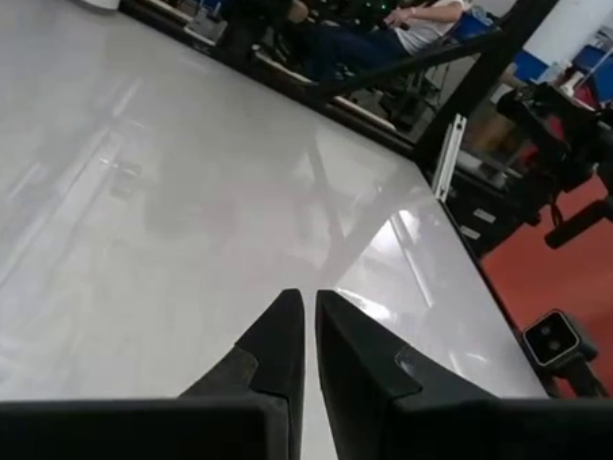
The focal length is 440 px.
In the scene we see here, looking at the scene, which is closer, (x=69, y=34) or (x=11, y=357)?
(x=11, y=357)

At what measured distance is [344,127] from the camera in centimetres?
79.6

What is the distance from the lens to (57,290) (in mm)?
227

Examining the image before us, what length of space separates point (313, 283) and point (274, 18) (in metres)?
0.464

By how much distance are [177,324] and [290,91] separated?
1.887ft

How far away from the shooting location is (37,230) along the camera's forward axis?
0.250m

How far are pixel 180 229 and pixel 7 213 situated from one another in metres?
0.115

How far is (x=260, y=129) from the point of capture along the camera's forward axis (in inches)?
22.86

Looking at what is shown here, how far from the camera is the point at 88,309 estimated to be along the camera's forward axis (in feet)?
0.748

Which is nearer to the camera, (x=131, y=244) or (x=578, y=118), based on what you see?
(x=131, y=244)

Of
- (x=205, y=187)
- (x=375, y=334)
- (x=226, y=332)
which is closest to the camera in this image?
(x=375, y=334)

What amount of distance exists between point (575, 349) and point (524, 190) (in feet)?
1.645

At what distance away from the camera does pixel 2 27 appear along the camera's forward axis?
424 mm

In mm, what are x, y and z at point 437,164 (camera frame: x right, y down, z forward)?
(224, -113, 781)

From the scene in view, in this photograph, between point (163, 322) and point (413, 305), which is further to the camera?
point (413, 305)

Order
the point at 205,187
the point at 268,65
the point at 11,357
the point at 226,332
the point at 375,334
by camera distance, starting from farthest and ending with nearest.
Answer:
the point at 268,65, the point at 205,187, the point at 226,332, the point at 11,357, the point at 375,334

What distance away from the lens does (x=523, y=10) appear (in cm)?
70.5

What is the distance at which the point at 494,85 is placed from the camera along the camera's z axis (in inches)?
30.31

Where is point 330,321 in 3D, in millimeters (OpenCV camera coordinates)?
(5, 18, 87)

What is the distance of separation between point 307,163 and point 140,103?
0.721 feet

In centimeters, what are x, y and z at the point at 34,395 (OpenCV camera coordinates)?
(-12.1, 7.4, 18.2)

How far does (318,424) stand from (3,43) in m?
0.444

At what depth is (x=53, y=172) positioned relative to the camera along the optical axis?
0.976ft
